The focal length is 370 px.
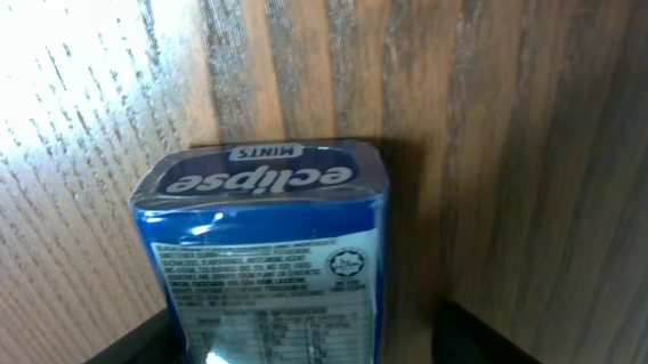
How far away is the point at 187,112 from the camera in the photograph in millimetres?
68

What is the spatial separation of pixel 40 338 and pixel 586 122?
142 millimetres

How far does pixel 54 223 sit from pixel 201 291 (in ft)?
0.150

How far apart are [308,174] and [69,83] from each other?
0.153ft

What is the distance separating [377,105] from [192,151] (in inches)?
1.41

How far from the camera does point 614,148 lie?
74 mm

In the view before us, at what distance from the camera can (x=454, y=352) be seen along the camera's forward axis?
8.2cm

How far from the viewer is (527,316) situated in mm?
97

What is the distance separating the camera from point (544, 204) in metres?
0.080

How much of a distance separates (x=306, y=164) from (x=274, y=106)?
13mm

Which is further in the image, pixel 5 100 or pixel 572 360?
pixel 572 360

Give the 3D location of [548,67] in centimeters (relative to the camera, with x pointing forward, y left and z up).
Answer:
(6.6, -3.9, 2.0)

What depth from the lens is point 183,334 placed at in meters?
0.066

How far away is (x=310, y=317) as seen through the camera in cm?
6.3

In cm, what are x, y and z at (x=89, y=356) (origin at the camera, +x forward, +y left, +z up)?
(10.3, 6.8, -5.0)

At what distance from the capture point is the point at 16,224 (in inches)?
3.14

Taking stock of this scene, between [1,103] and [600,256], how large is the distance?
130 mm

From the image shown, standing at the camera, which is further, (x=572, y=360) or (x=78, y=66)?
(x=572, y=360)

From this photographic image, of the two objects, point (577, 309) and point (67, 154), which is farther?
point (577, 309)

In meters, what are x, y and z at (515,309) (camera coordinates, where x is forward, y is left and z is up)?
(0.096, -0.049, -0.033)

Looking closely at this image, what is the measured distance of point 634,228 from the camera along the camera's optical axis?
0.275ft
